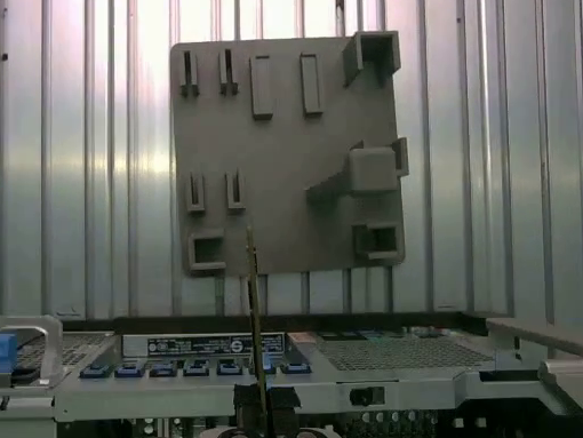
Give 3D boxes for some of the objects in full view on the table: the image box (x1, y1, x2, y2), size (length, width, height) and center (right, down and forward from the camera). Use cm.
gray plastic fixture plate: [170, 32, 408, 276]; [21.4, 20.5, 14.4]; [0.7, -6.4, 35.9] cm

